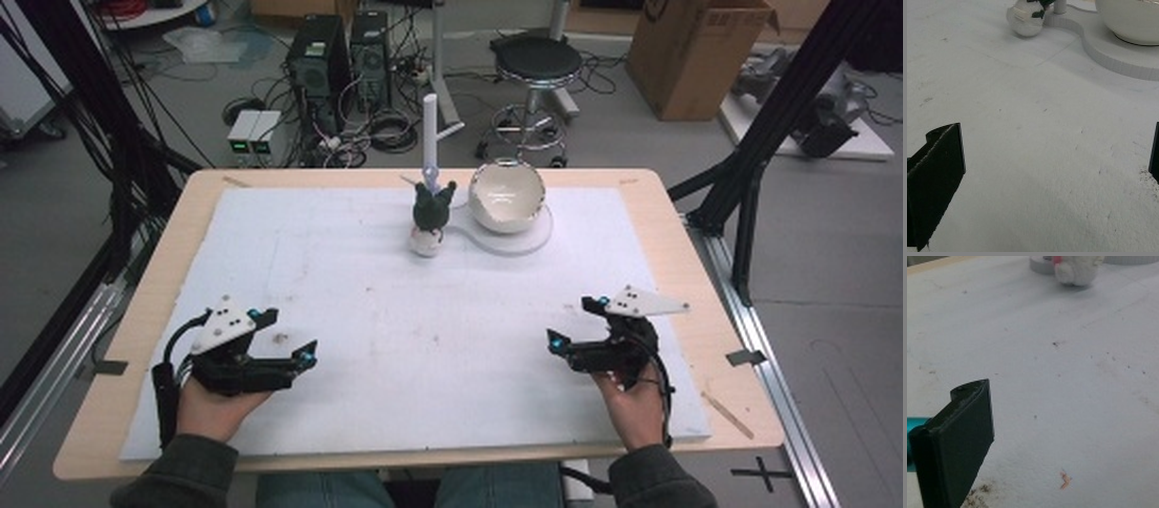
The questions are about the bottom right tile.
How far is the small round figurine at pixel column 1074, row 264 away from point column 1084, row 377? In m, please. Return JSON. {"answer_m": 0.157}
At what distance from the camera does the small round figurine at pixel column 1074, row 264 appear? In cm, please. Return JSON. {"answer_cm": 31.0}
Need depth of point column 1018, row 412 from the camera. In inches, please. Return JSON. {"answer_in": 8.2}
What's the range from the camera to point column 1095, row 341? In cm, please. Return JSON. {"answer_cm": 26.2}
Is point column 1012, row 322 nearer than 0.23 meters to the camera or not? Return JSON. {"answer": false}
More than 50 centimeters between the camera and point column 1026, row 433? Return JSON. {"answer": false}
